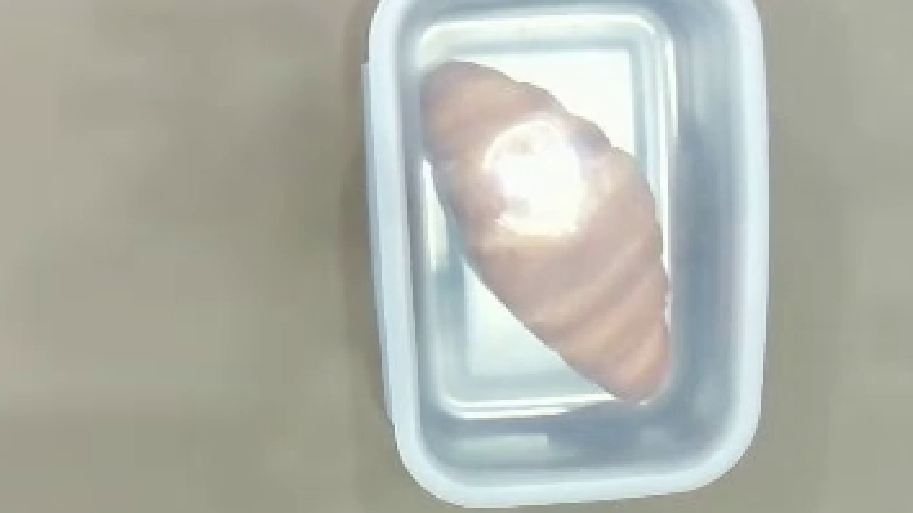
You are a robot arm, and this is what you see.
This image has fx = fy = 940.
Would a ruler show the bread croissant at (550, 202) as wider than 4.3 cm? Return a boolean. true
Along the viewing direction, how far away is the container at (635, 34)? [cm] Round it. Leave out the unit. 33
Can you estimate how long the bread croissant at (550, 202) is? [cm] Round it. Leave out the unit. 13
